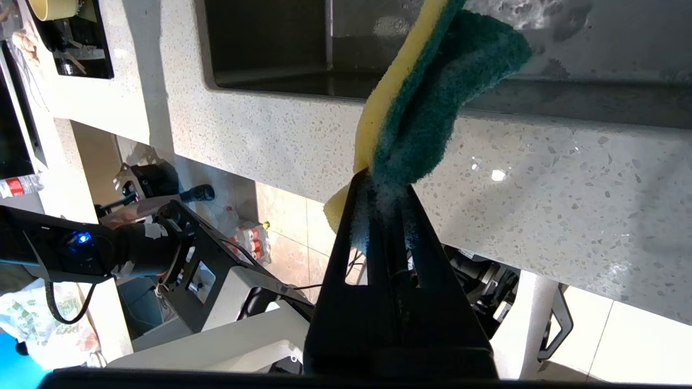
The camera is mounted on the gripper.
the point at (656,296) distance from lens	0.191 metres
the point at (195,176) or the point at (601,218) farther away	the point at (195,176)
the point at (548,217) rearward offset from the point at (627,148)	0.035 metres
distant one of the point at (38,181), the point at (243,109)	the point at (38,181)
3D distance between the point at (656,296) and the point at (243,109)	0.377 metres
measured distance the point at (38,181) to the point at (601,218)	1.572 metres
